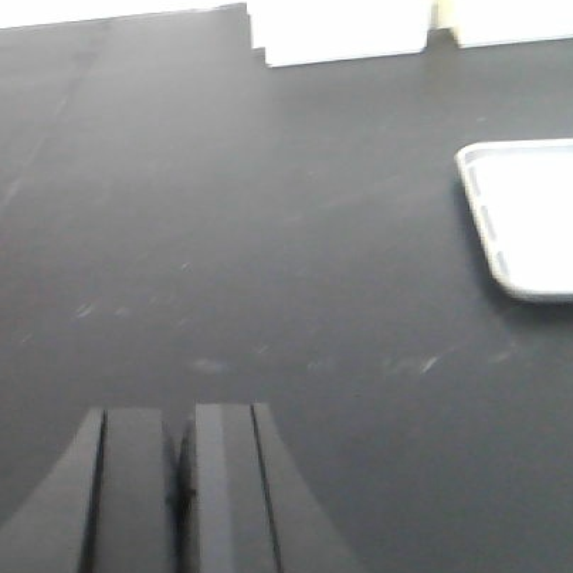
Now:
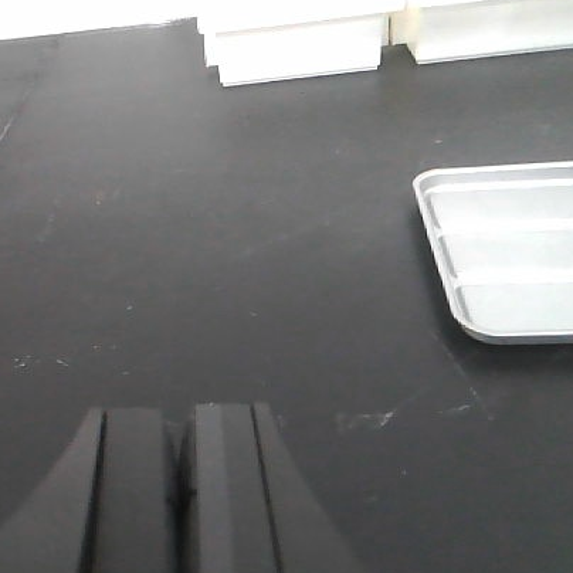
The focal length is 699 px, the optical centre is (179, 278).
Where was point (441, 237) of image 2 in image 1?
[484, 206]
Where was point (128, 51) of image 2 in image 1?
[177, 34]
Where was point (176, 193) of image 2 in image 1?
[226, 164]
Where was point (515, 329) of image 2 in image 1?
[553, 288]
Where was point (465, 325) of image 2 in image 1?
[505, 284]
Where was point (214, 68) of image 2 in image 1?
[261, 50]
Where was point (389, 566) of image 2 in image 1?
[428, 488]
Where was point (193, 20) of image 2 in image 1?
[242, 6]
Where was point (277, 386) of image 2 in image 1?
[324, 335]
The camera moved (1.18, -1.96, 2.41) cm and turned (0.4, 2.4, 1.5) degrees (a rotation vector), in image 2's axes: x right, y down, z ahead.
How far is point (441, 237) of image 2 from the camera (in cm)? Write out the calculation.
Match in image 1: (484, 206)
Lens distortion: small
Corrected for the turn = (484, 206) rotated by (-0.4, -2.4, -1.5) degrees = (448, 205)
Shift in y = 205 - 237 = -32 px
Pixels from centre = 205 - 278 = -73 px
Depth = (focal length * move down - pixels from centre * move ahead) / shift = (699 * (-1.96) - (-73) * 2.41) / (-32) = (-1370.04 - (-175.93)) / (-32) = -1194.11 / (-32) = 37.3 cm
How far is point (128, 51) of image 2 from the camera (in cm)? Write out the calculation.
Match in image 1: (177, 34)
Lens distortion: small
Corrected for the turn = (177, 34) rotated by (-0.4, -2.4, -1.5) degrees = (141, 40)
Shift in x = 141 - 128 = 13 px
Pixels from centre = 141 - 179 = -38 px
Depth = (focal length * move right - pixels from centre * move ahead) / shift = (699 * 1.18 - (-38) * 2.41) / 13 = (824.82 - (-91.58)) / 13 = 916.4 / 13 = 70.5 cm
